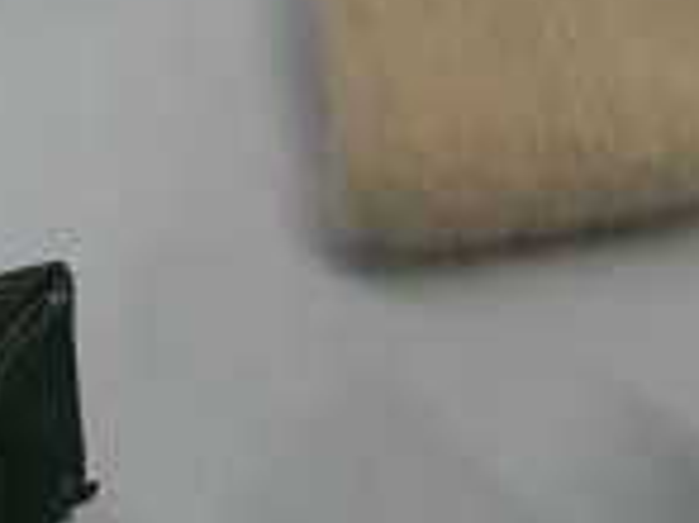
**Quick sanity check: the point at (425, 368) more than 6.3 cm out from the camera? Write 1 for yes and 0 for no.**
1

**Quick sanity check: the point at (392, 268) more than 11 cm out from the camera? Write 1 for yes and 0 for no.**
1

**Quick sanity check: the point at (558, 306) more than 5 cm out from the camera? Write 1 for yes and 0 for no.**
1

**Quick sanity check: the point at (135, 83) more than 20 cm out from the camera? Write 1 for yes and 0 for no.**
0

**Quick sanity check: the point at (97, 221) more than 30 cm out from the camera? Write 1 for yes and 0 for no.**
0

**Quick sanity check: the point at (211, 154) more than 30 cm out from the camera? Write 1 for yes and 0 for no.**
0

